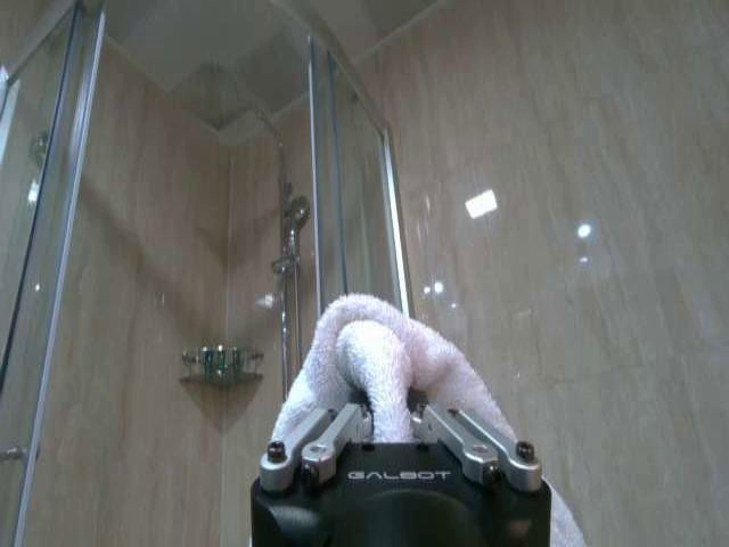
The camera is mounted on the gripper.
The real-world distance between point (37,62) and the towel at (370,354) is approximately 1217 mm.
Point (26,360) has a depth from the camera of 629 mm.
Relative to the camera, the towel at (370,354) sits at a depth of 198 mm.
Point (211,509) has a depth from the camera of 1285 mm.
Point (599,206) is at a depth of 944 mm.
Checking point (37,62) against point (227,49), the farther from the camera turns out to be point (227,49).
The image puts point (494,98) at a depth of 1156 mm.
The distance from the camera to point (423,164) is 1246 mm.
